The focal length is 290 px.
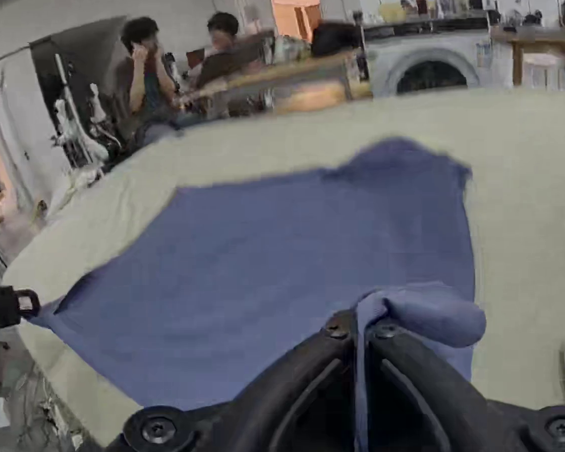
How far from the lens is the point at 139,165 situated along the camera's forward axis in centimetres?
108.0

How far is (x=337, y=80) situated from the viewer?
3.995ft

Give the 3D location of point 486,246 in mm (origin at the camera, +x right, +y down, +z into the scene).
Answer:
(232, 31, 273)

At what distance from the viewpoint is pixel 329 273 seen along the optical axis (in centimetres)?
33.0

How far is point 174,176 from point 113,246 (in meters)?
0.306

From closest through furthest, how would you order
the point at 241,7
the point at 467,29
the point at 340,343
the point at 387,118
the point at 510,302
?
the point at 340,343, the point at 510,302, the point at 387,118, the point at 467,29, the point at 241,7

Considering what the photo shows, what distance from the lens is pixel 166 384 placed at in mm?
275

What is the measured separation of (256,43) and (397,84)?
85.3cm

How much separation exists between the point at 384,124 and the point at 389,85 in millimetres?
650

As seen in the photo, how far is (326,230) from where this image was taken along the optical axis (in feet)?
1.288

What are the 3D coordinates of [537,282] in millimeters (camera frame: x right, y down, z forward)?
(251, 69, 208)

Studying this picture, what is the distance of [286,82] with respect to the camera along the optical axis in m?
1.230

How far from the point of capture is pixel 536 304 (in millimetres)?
193

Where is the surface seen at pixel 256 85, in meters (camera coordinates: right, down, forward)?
(-0.149, -0.654, 1.256)

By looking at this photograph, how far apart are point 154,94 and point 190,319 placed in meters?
1.771

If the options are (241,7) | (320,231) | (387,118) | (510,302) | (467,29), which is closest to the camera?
(510,302)

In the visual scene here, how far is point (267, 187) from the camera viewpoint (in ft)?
1.820

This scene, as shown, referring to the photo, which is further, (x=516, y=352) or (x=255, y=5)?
(x=255, y=5)

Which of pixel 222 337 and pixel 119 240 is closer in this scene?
pixel 222 337

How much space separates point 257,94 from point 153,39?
89.4 centimetres

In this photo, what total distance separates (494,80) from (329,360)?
140.9cm

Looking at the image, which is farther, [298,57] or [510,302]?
[298,57]

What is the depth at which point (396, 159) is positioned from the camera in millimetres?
415
